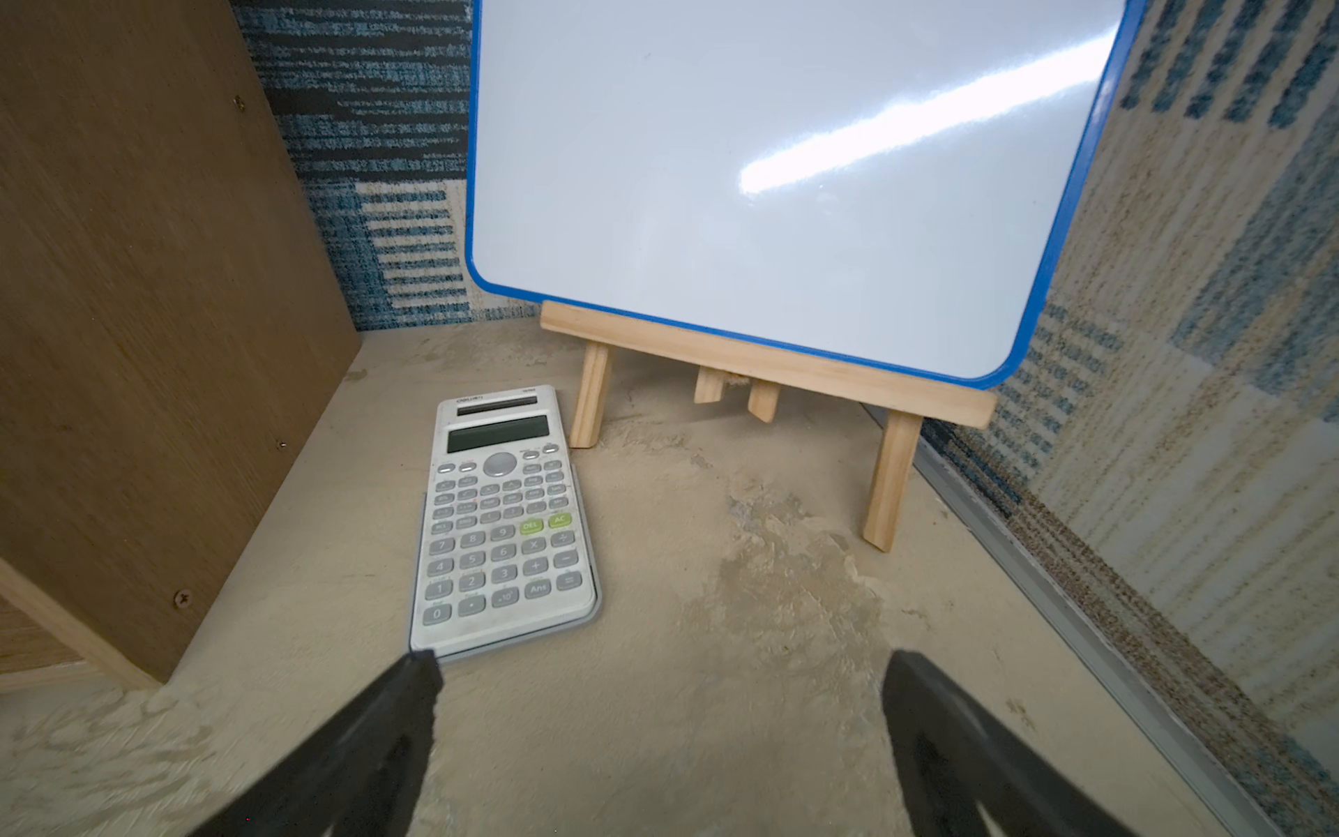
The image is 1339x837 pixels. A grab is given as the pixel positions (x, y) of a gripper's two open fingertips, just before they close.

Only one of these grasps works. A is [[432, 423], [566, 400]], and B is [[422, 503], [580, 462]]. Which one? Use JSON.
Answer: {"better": "B", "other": "off_balance"}

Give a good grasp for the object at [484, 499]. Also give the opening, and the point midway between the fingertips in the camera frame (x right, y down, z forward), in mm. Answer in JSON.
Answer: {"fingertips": [[421, 515], [585, 482]], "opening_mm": 90, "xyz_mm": [-88, 43, 268]}

